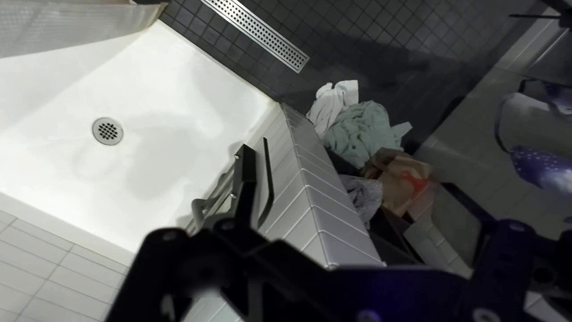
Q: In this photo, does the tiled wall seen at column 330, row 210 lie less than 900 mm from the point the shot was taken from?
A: yes
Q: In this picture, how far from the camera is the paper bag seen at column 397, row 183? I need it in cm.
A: 110.6 cm
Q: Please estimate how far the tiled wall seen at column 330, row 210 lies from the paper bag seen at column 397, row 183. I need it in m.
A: 0.559 m
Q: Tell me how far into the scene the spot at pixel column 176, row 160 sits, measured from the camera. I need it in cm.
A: 137.9 cm
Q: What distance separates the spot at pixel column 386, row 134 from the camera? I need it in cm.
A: 129.5 cm
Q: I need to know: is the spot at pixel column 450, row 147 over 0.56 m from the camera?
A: yes
